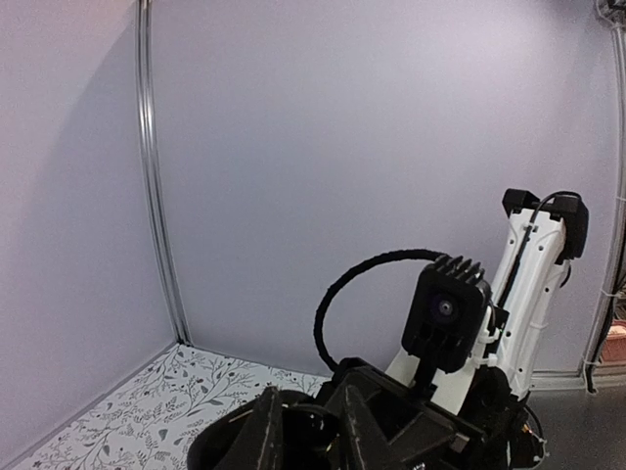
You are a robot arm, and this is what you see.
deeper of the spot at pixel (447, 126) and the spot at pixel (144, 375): spot at pixel (144, 375)
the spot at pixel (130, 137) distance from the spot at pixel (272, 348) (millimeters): 622
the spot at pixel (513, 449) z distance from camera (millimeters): 395
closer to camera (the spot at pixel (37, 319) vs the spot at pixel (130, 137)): spot at pixel (37, 319)
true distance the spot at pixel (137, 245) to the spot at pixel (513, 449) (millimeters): 898
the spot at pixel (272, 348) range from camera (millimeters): 775
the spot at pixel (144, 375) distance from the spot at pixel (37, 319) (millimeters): 292
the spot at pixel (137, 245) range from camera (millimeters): 751
